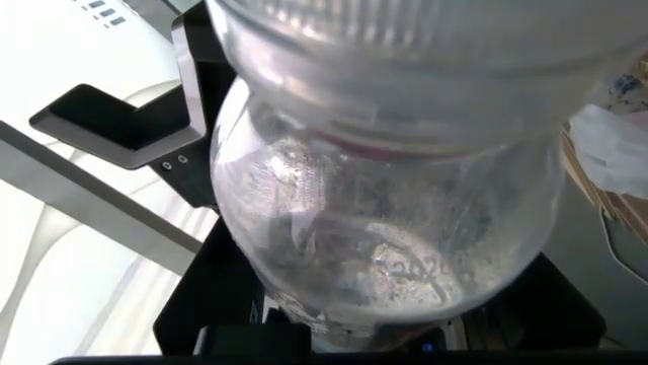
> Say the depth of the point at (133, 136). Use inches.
The camera is 10.9 in from the point at (133, 136).
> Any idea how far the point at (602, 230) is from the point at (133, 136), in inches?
Around 53.4 in.
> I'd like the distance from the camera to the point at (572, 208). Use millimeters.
About 1188 mm.
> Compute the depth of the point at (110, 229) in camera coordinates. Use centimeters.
Roughly 118.9 cm.
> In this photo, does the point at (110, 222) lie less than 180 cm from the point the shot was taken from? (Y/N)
Y.
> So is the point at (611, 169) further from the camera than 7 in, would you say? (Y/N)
Y.
